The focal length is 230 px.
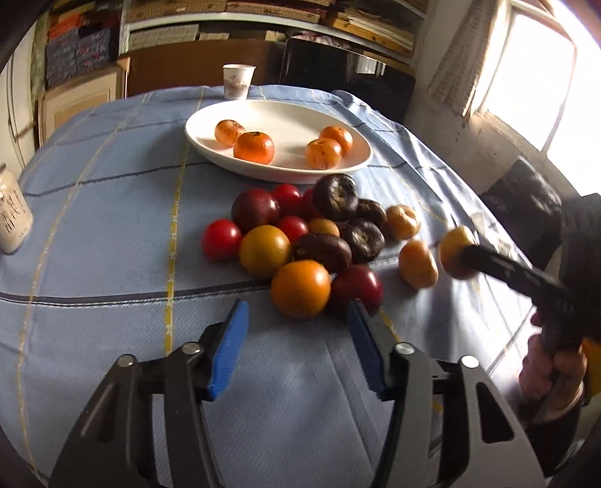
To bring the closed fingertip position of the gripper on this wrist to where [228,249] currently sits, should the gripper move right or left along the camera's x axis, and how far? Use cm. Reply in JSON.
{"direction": "left", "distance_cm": 4.8}

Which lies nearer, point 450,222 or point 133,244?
point 133,244

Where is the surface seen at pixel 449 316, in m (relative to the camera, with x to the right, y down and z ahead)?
(0.139, 0.063, 0.172)

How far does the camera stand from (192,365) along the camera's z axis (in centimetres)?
6.6

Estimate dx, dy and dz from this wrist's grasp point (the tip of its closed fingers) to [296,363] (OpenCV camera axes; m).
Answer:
(0.000, 0.037, 0.001)

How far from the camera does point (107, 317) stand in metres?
0.12

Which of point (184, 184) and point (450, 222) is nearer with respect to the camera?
point (184, 184)

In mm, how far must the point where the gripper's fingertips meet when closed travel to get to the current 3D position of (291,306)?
6

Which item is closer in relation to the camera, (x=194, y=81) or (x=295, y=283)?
(x=295, y=283)

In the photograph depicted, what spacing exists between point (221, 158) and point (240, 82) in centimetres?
34.8

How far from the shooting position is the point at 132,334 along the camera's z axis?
0.12m

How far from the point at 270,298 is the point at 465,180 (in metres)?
1.58

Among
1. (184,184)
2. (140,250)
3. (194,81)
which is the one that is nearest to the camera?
(140,250)

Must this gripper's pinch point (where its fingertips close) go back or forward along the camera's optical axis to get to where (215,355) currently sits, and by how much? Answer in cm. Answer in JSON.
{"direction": "back", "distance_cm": 5.8}

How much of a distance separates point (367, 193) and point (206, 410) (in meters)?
0.28

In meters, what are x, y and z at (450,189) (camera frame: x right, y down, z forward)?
(0.283, -0.107, 0.349)

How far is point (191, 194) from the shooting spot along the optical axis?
0.689 feet

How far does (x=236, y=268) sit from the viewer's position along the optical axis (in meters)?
0.17

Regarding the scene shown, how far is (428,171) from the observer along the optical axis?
376mm

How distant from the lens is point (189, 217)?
0.629 ft

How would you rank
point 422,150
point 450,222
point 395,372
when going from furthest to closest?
point 422,150 > point 450,222 > point 395,372

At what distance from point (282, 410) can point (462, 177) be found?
1634 mm

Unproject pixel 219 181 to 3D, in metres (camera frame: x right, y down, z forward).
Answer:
(-0.083, -0.070, 0.230)

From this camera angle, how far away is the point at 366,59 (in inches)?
39.87

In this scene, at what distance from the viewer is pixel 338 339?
0.15 meters

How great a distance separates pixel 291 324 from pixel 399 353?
0.09 meters

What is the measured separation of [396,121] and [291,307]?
1731mm
